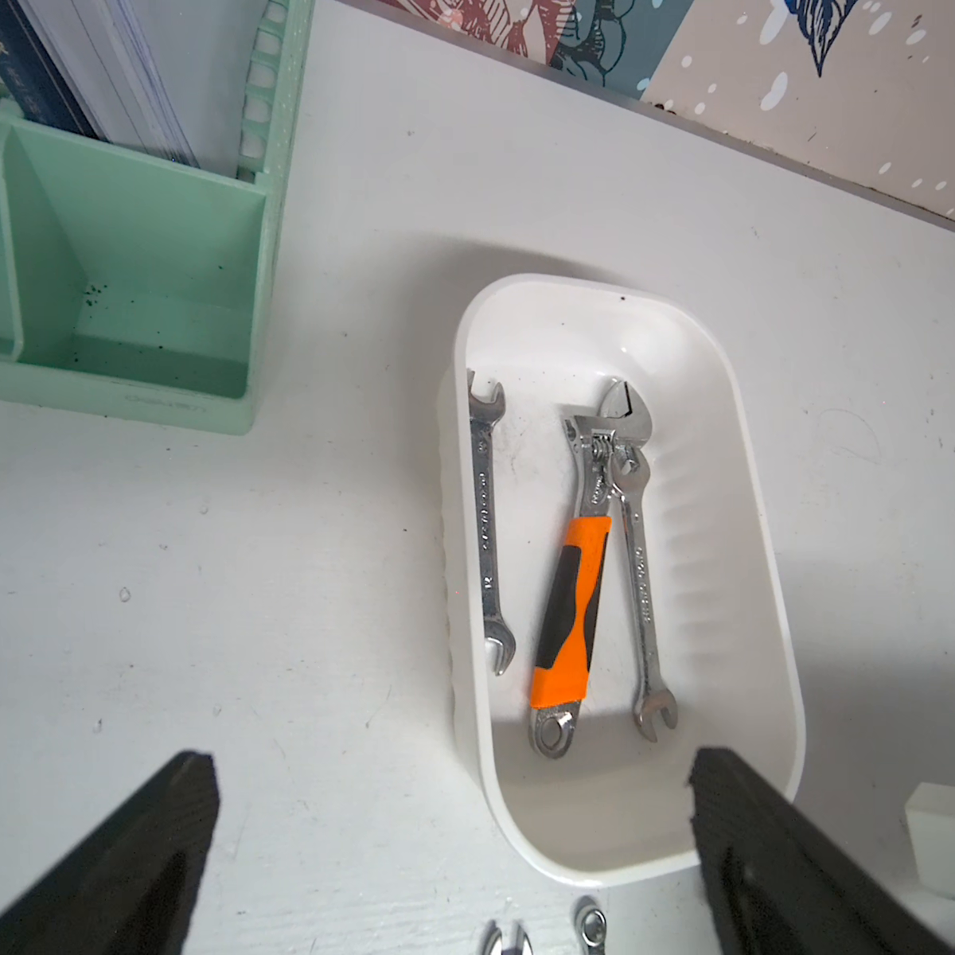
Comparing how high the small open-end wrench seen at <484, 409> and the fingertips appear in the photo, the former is higher.
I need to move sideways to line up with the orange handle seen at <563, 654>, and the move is 5.5 centimeters to the right.
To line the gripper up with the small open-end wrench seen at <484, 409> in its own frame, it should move 1.6 centimeters to the right and 2.4 centimeters down.
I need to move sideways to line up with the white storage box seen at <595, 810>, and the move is 6.4 centimeters to the right.
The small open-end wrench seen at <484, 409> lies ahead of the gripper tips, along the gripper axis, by 22.8 centimeters.
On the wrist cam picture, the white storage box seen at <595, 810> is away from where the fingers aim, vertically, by 15.5 centimeters down.
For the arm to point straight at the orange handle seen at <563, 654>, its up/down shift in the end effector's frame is 11.8 centimeters down.
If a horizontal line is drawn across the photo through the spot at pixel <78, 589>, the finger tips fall below it.
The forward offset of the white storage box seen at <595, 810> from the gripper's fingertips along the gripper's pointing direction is 9.1 centimeters.
